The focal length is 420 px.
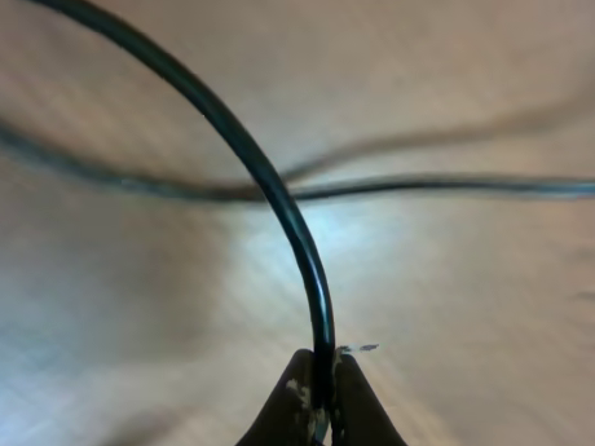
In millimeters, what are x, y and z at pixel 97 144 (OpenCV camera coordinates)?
(-65, -26, 142)

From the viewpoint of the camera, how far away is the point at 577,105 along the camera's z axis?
0.19 metres

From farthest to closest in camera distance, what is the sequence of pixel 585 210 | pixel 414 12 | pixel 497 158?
pixel 585 210 > pixel 497 158 > pixel 414 12

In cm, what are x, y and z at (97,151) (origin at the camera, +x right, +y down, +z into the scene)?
(-6.5, -2.3, 14.2)

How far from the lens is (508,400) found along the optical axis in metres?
0.21

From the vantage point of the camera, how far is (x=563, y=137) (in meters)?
0.19

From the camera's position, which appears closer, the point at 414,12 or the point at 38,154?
the point at 38,154

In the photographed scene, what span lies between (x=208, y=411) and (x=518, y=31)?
20.7cm

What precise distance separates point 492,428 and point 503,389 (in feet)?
0.07

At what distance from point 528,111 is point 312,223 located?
4.53 inches

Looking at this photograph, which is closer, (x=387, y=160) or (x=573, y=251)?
(x=387, y=160)

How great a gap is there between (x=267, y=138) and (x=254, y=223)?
0.03 m

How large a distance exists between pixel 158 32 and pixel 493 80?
13.7 centimetres

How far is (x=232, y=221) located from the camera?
158mm

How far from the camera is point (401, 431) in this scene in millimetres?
195

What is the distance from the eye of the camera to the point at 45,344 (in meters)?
0.15

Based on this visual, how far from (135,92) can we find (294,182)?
62 mm

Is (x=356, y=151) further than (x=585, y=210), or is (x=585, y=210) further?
(x=585, y=210)

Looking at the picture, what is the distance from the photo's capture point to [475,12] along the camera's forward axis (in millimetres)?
171

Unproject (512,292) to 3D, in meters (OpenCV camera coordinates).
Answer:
(0.107, 0.035, 0.201)

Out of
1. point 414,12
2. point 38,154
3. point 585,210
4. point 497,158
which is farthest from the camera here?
point 585,210

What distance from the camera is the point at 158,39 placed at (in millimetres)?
141

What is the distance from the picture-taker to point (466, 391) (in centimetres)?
20.3
